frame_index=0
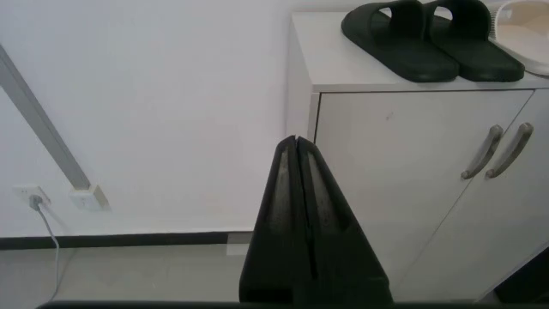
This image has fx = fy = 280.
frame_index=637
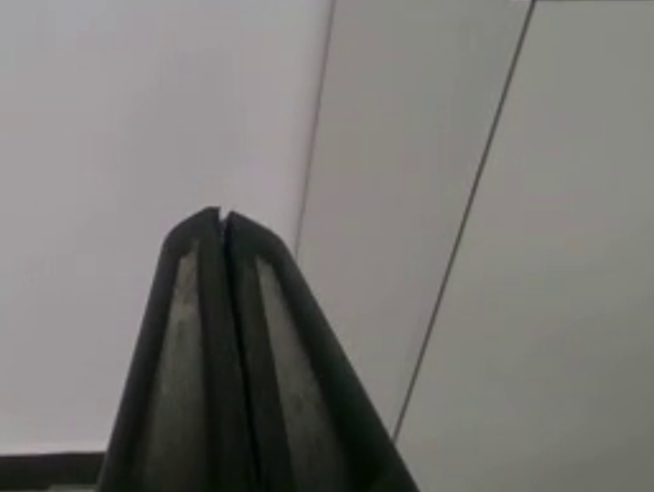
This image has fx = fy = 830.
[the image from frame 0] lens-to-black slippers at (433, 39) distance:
345 mm
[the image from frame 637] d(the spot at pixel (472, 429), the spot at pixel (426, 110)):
206 mm
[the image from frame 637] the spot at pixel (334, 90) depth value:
627 mm
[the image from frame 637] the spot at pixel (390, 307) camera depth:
515 mm
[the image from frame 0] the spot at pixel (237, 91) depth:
600 mm
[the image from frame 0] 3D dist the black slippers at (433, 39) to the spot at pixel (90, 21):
561 mm
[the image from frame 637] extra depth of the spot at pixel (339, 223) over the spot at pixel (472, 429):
86 mm
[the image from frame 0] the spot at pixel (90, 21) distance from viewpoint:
502 mm
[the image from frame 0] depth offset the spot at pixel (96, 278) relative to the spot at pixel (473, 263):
287 mm
